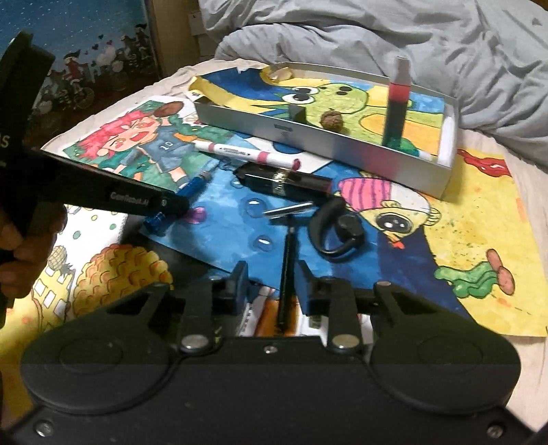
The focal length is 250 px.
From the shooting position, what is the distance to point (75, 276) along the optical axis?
0.172 meters

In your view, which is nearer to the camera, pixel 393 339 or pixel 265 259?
pixel 393 339

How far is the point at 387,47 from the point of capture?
1.246 ft

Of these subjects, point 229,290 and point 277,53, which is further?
point 277,53

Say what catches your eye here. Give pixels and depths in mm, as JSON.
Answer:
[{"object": "thin black rod", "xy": [287, 274], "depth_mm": 151}]

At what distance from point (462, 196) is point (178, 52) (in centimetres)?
140.7

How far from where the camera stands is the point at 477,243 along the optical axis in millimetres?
164

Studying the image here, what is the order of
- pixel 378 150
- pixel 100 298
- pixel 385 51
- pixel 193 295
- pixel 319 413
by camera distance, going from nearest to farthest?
pixel 319 413 → pixel 193 295 → pixel 100 298 → pixel 378 150 → pixel 385 51

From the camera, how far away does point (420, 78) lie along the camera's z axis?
34.2 cm

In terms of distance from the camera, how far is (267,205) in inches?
8.41

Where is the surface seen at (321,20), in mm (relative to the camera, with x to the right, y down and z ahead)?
(113, -444, 460)

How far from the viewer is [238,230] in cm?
19.6

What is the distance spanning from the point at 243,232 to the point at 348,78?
0.397m

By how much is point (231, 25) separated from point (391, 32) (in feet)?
1.694

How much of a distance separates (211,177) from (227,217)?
0.062 meters

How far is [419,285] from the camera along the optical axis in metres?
0.145

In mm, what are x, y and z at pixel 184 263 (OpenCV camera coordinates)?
(-66, 38, 180)

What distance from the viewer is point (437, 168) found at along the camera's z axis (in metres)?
0.186
